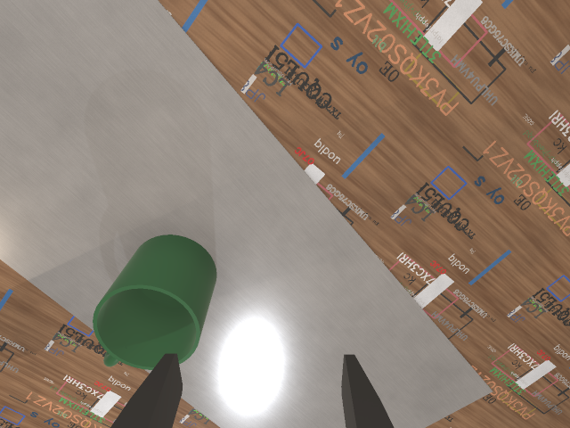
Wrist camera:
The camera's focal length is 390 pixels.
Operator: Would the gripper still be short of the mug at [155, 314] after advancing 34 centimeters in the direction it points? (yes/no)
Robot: no
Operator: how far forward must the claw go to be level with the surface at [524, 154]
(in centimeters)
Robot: 22.3 centimeters
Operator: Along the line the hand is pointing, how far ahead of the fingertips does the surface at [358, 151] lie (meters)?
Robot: 0.220 meters
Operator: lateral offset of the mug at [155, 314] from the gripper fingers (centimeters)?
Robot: 11.5 centimeters left
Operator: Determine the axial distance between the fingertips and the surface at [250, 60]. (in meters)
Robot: 0.222 meters
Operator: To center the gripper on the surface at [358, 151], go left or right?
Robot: right
